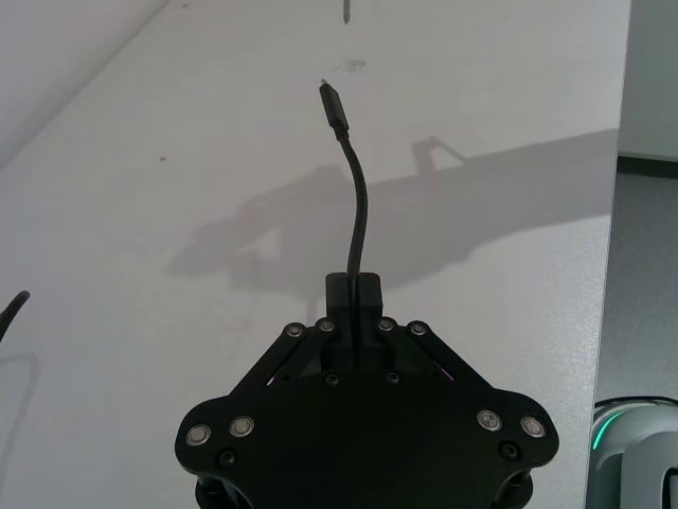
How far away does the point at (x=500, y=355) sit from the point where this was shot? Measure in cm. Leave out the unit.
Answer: 22.8
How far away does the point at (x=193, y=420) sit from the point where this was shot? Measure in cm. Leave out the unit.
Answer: 11.1
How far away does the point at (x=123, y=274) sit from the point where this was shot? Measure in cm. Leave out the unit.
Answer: 32.7
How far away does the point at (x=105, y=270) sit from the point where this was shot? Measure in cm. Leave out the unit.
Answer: 33.2
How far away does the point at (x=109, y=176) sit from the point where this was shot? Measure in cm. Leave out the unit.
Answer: 39.6
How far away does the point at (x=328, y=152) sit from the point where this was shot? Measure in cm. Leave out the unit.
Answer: 36.3
